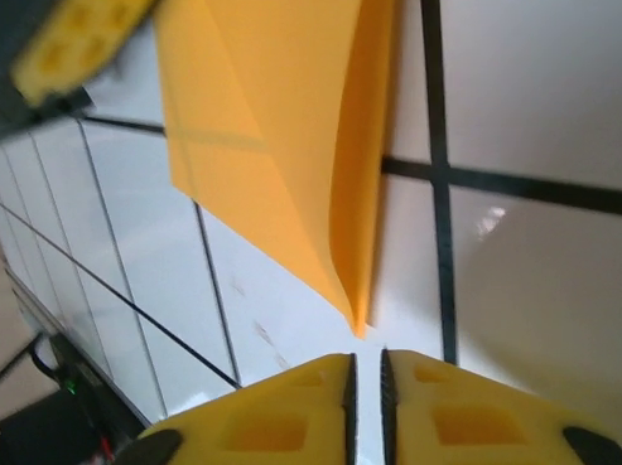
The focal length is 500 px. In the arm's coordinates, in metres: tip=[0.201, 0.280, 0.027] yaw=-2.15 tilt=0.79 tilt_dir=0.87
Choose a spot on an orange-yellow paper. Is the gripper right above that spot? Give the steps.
Orange-yellow paper: pixel (276, 18)
Where the gripper would land: (433, 329)
Error right in the image ~ -0.040 m
Error up in the image ~ 0.062 m
Image right, in the arm's axes = (cos(yaw), sin(yaw)) = (cos(-2.15), sin(-2.15)) = (-0.547, -0.837)
Image up, in the arm's axes = (-sin(yaw), cos(yaw)) = (0.837, -0.547)
Move = error right * image right + error up * image up = -0.040 * (-0.547, -0.837) + 0.062 * (0.837, -0.547) = (0.074, 0.000) m
Goal = tip + move = (0.201, 0.280) + (0.074, 0.000) = (0.275, 0.280) m
Length of the move = sqrt(0.074**2 + 0.000**2) = 0.074 m
Lined up (within 0.02 m)? 0.074 >= 0.02, so no
